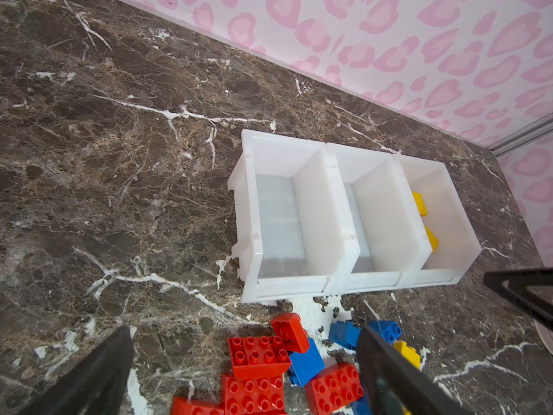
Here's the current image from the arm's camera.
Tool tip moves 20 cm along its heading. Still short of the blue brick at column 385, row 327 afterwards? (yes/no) no
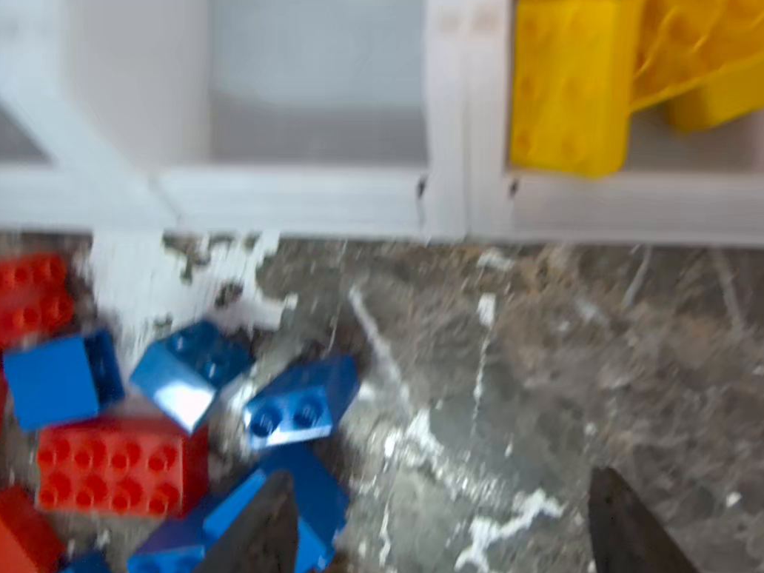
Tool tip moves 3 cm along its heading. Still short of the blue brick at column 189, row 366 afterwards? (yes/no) yes
